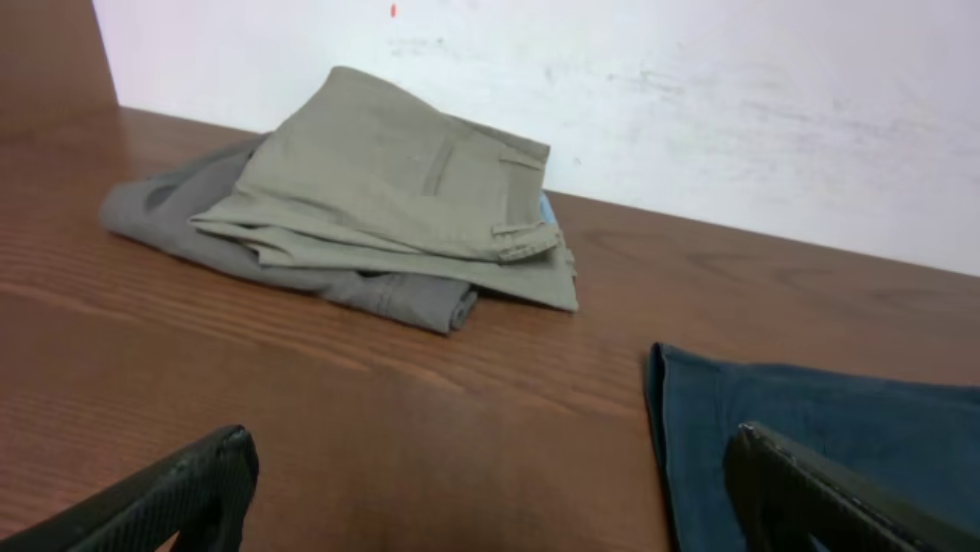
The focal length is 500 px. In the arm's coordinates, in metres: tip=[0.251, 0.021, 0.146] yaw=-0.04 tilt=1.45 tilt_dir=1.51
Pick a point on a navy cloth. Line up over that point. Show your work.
Navy cloth: at (893, 428)
Going straight down, the gripper lands: below the picture
Error right in the picture ≈ 0.304 m
Error up in the picture ≈ 0.166 m
Picture right, in the arm's axes = (cos(yaw), sin(yaw)) = (cos(-0.04), sin(-0.04)) = (0.999, -0.040)
Picture up, in the arm's axes = (-sin(yaw), cos(yaw)) = (0.040, 0.999)
Move = error right × picture right + error up × picture up = 0.304 × (0.999, -0.040) + 0.166 × (0.040, 0.999) = (0.310, 0.154) m
Goal = tip + move = (0.251, 0.021) + (0.310, 0.154) = (0.561, 0.175) m
Length of the move = √(0.310² + 0.154²) = 0.346 m
Already lined up (within 0.02 m)? 0.346 ≥ 0.02, so no
